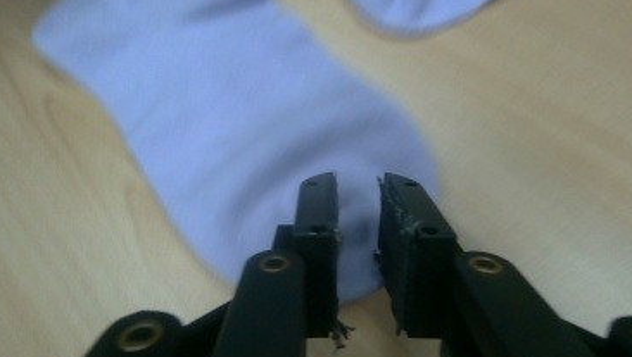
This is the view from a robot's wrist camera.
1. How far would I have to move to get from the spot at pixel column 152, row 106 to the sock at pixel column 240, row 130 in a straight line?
3.8 centimeters
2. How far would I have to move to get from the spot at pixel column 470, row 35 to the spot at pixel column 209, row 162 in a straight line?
11.1 centimeters
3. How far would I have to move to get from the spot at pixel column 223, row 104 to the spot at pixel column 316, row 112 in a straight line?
3.6 centimeters
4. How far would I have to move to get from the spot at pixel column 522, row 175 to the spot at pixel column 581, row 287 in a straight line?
3.8 centimeters
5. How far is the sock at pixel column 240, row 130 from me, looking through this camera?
13.7 centimeters
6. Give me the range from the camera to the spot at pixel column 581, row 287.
11.0 centimeters
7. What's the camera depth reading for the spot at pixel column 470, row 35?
14.7 centimeters
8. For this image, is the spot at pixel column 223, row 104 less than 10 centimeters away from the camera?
No
